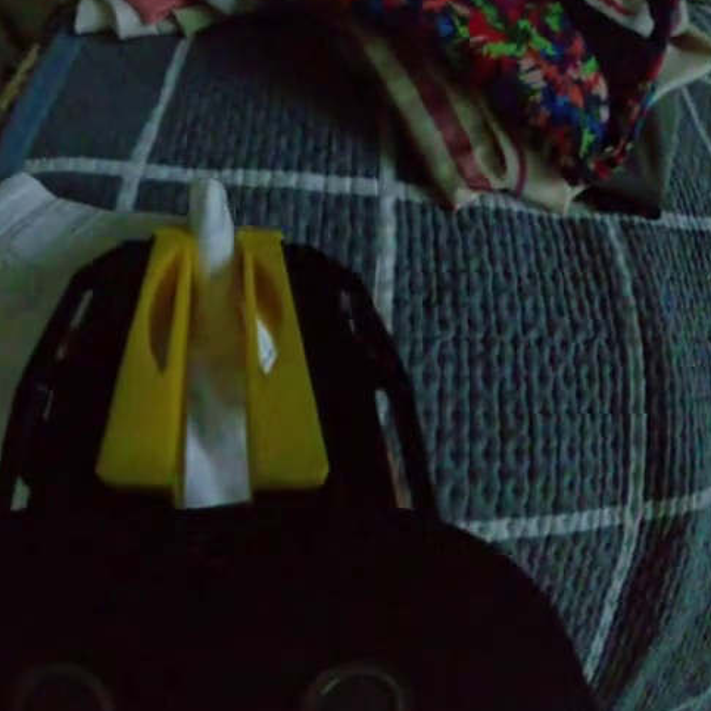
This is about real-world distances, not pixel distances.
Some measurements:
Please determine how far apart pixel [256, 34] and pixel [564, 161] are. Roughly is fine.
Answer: 30 cm
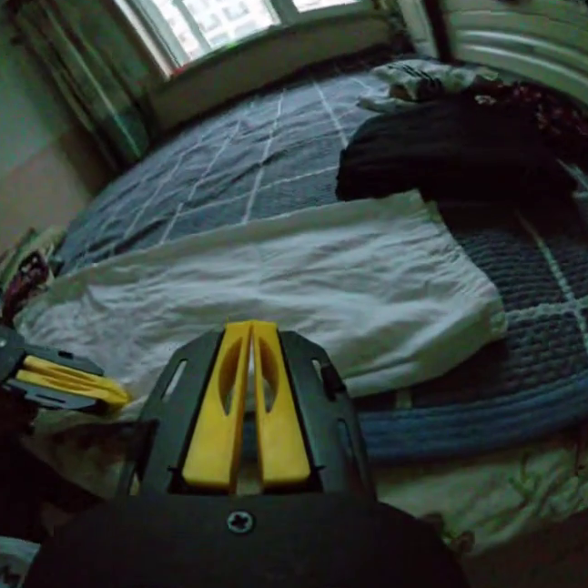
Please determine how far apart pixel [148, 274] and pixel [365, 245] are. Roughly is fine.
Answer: 40 cm
